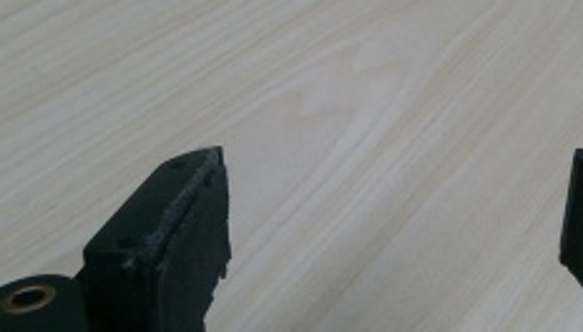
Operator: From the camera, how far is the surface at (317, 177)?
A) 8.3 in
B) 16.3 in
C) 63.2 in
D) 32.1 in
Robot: A
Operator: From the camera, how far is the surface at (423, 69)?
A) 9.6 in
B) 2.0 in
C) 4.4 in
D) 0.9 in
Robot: A
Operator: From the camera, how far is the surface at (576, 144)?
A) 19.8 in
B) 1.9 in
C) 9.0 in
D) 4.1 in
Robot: C
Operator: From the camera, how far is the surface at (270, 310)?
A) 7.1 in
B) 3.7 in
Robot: A
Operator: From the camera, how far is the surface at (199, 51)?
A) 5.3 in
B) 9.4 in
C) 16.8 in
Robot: B
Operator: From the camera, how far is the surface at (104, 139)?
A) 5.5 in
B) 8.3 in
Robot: B
